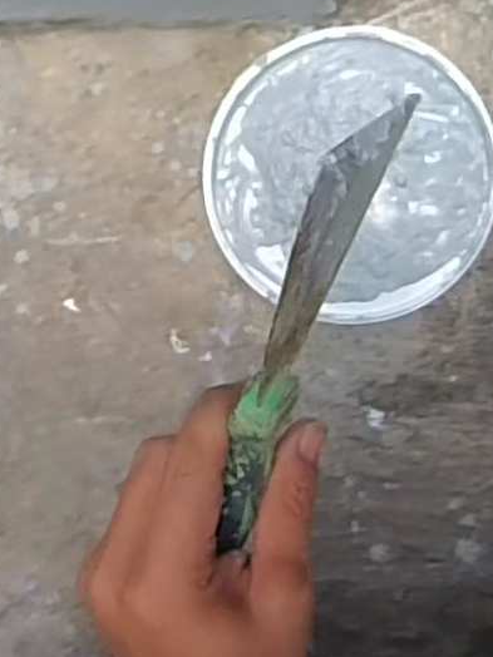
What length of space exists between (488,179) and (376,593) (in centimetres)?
28.8

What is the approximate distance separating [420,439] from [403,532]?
0.067 metres

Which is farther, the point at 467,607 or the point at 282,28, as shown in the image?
the point at 467,607

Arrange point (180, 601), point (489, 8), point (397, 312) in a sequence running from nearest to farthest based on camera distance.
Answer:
point (180, 601) < point (489, 8) < point (397, 312)

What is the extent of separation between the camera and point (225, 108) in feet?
1.671

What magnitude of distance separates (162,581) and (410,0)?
368mm

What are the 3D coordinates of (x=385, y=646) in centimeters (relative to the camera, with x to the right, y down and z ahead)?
(9.6, 21.7, 59.7)

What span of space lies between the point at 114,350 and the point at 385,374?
0.581ft

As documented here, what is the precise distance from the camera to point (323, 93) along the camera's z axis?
505 millimetres

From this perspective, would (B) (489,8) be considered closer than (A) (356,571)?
Yes

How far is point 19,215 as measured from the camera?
1.819 feet

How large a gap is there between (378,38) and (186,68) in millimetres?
119

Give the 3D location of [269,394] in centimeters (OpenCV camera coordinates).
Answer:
(0.7, 2.0, 27.2)

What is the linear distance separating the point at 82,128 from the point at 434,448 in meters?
0.306

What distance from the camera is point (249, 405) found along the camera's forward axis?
27.2 cm

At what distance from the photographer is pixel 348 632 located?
0.591 metres

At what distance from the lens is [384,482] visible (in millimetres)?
572

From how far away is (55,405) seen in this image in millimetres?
577

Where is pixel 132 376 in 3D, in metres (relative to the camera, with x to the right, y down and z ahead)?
(-0.074, 0.031, 0.569)

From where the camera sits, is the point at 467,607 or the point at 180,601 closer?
the point at 180,601

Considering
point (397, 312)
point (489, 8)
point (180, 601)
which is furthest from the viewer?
point (397, 312)

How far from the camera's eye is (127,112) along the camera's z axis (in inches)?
20.77

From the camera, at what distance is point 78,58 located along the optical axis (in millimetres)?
524
